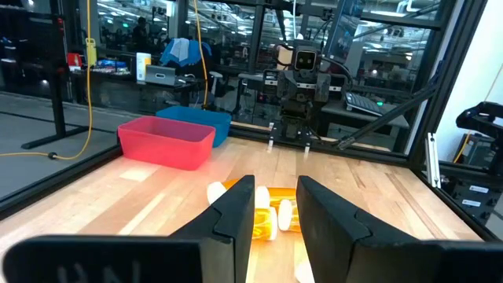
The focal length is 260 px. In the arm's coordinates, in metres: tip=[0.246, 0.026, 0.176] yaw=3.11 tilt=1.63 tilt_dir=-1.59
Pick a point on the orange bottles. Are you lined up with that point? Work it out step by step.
Orange bottles: pixel (267, 220)
Going straight down, the gripper lands: below the image
Gap right in the image ≈ 0.033 m
Gap up in the image ≈ 0.214 m
Image right, in the arm's axes = (cos(yaw), sin(yaw)) = (cos(3.11), sin(3.11)) = (-1.000, 0.032)
Image up, in the arm's axes = (-sin(yaw), cos(yaw)) = (-0.032, -1.000)
Move = gap right · image right + gap up · image up = 0.033 · (-1.000, 0.032) + 0.214 · (-0.032, -1.000) = (-0.040, -0.213) m
New position = tip + move = (0.246, 0.026) + (-0.040, -0.213) = (0.206, -0.187) m
Length of the move = √((-0.040)² + (-0.213)²) = 0.217 m
Lined up (within 0.02 m)? 0.217 ≥ 0.02, so no
